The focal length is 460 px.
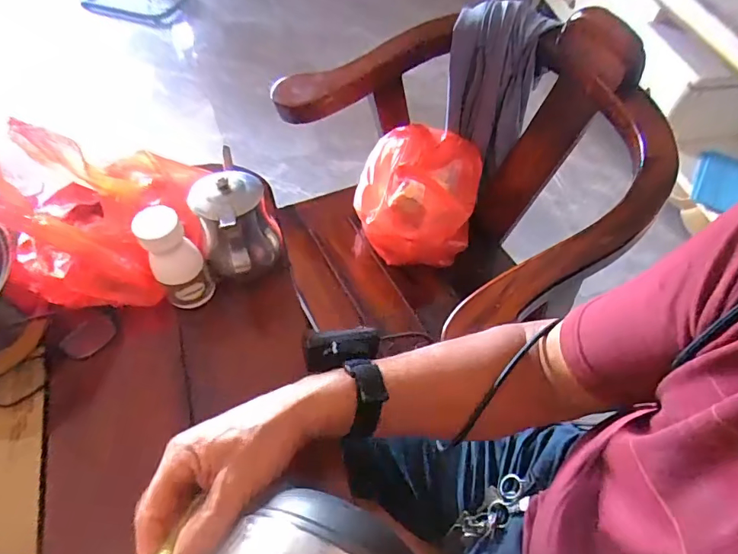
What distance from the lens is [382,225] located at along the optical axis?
77.6 centimetres

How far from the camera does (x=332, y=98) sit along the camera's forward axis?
77.3 centimetres

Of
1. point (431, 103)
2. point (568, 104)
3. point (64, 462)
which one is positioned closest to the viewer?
point (64, 462)

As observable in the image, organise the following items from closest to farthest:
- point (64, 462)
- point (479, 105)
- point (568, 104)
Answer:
point (64, 462), point (568, 104), point (479, 105)

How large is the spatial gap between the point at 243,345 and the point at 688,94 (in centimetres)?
125.5

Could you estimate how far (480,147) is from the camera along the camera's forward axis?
84.3cm

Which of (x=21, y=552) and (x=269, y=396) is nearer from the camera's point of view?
(x=269, y=396)

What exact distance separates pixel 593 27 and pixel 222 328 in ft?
2.045

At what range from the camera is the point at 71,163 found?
449 mm

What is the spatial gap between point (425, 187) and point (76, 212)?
1.601 ft

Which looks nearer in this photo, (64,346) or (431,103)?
(64,346)

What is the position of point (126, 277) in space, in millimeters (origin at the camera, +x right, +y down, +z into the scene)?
(-239, 2, 465)

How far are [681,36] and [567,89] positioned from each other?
737 mm

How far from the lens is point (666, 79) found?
1.155 metres

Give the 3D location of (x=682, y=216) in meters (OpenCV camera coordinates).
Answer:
(0.855, -0.163, 1.239)

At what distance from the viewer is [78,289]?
1.527 feet

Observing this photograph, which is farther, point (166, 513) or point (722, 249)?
point (166, 513)

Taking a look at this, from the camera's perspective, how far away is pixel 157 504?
0.987ft

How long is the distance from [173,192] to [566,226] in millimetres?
1177

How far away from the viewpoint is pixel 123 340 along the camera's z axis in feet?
1.582

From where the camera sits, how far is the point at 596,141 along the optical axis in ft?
4.076

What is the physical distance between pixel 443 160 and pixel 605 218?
0.311m

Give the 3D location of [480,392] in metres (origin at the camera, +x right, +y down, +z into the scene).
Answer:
(0.096, 0.099, 0.385)
